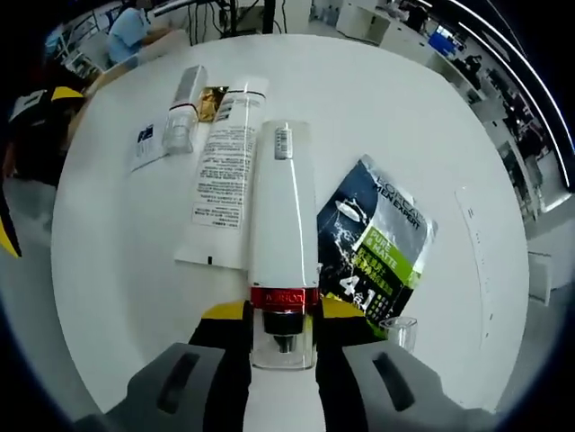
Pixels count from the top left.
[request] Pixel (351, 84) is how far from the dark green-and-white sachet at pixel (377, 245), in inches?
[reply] 9.5 in.
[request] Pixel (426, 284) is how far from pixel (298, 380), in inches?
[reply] 5.9 in.
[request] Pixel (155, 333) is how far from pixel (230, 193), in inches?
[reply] 5.2 in.
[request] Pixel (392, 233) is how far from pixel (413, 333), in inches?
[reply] 3.6 in.
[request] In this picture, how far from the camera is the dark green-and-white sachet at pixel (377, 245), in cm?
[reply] 14.7 cm.
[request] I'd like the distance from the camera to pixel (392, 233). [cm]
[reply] 15.2 cm.
